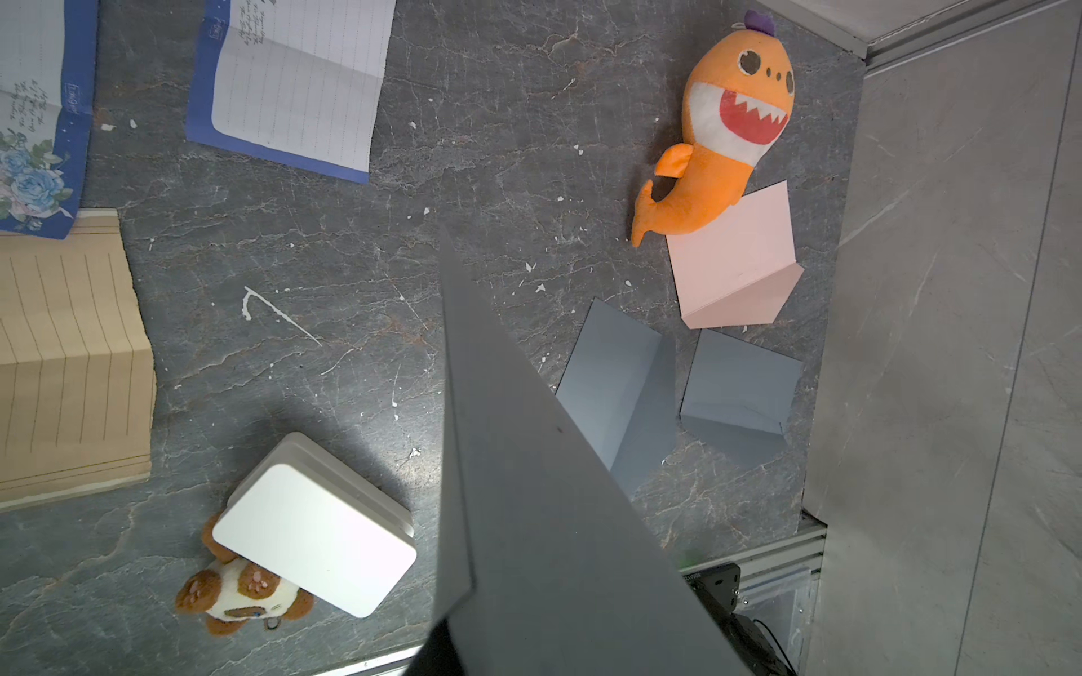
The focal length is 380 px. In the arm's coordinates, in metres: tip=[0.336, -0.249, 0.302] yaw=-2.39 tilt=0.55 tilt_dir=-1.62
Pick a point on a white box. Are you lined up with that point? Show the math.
White box: pixel (316, 538)
Spot straight below the gripper: (417, 352)
Offset right in the image ≈ -0.085 m
Offset up in the image ≈ -0.123 m
Image right, in the arm's axes = (cos(yaw), sin(yaw)) = (cos(-2.39), sin(-2.39)) = (-0.731, -0.683)
Image up, in the arm's axes = (-sin(yaw), cos(yaw)) = (0.683, -0.731)
Move = offset right × image right + offset up × image up = -0.085 × (-0.731, -0.683) + (-0.123) × (0.683, -0.731) = (-0.022, 0.148) m
Goal = tip + move = (0.336, -0.249) + (-0.022, 0.148) = (0.314, -0.101) m
Length of the move = √((-0.022)² + 0.148²) = 0.150 m
Lined up (within 0.02 m)? 0.150 ≥ 0.02, so no
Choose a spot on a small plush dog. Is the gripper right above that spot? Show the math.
Small plush dog: pixel (234, 590)
Spot straight below the gripper: (417, 352)
Offset right in the image ≈ -0.142 m
Offset up in the image ≈ -0.155 m
Image right, in the arm's axes = (cos(yaw), sin(yaw)) = (cos(-2.39), sin(-2.39)) = (-0.731, -0.683)
Image up, in the arm's axes = (-sin(yaw), cos(yaw)) = (0.683, -0.731)
Move = offset right × image right + offset up × image up = -0.142 × (-0.731, -0.683) + (-0.155) × (0.683, -0.731) = (-0.002, 0.210) m
Goal = tip + move = (0.336, -0.249) + (-0.002, 0.210) = (0.334, -0.039) m
Length of the move = √((-0.002)² + 0.210²) = 0.210 m
Lined up (within 0.02 m)? 0.210 ≥ 0.02, so no
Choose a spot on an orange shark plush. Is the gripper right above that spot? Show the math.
Orange shark plush: pixel (720, 134)
Spot straight below the gripper: (417, 352)
Offset right in the image ≈ 0.297 m
Offset up in the image ≈ 0.202 m
Image right, in the arm's axes = (cos(yaw), sin(yaw)) = (cos(-2.39), sin(-2.39)) = (-0.731, -0.683)
Image up, in the arm's axes = (-sin(yaw), cos(yaw)) = (0.683, -0.731)
Move = offset right × image right + offset up × image up = 0.297 × (-0.731, -0.683) + 0.202 × (0.683, -0.731) = (-0.079, -0.351) m
Goal = tip + move = (0.336, -0.249) + (-0.079, -0.351) = (0.257, -0.600) m
Length of the move = √((-0.079)² + (-0.351)²) = 0.360 m
Lined up (within 0.02 m)? 0.360 ≥ 0.02, so no
